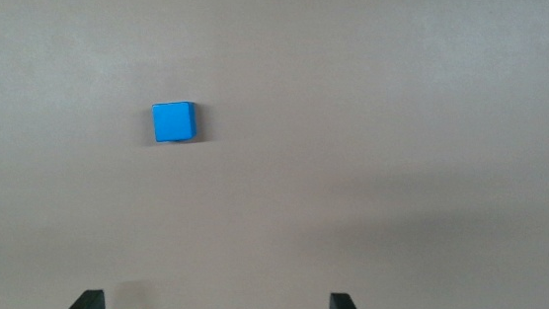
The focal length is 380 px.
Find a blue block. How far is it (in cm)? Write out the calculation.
Position in the image: (175, 117)
Opposite edges: (154, 123), (194, 120)
Apparent size = √((194 - 154)² + (123 - 120)²) = 40 px
Physical size ≈ 5.3 cm
Depth = focal length · physical size / apparent size = 380 · 5.3 / 40 = 50.4 cm
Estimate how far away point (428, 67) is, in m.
0.537
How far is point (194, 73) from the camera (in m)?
0.541
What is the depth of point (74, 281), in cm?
59.1
